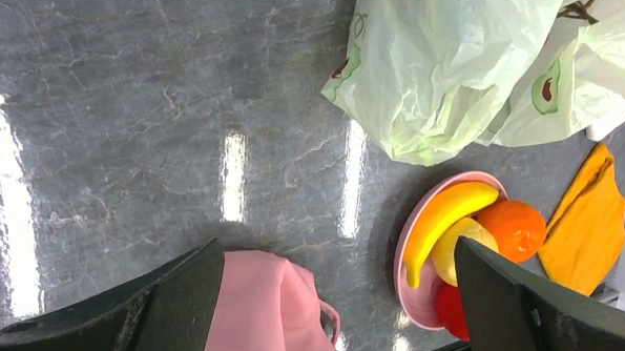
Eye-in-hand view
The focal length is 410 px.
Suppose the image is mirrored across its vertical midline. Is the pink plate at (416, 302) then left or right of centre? left
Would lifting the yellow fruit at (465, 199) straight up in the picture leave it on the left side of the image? no
